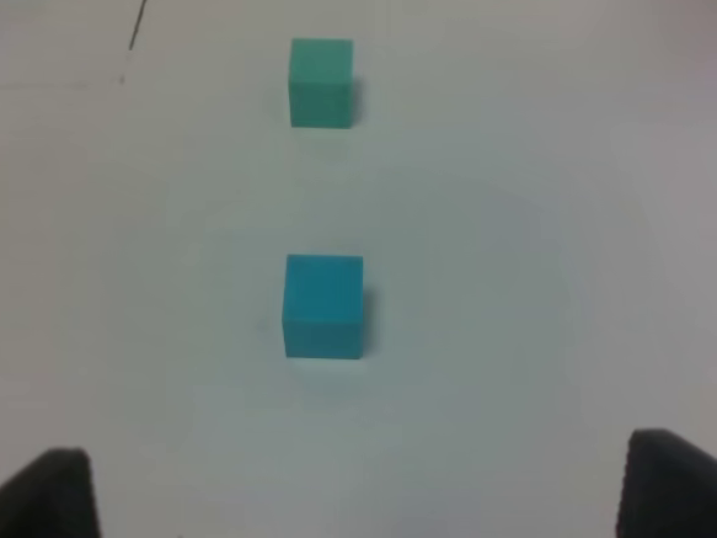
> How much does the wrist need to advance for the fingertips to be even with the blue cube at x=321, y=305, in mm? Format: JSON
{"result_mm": 243}
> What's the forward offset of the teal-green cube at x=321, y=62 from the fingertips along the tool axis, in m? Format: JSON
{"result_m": 0.403}
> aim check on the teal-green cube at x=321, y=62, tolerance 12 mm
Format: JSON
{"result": false}
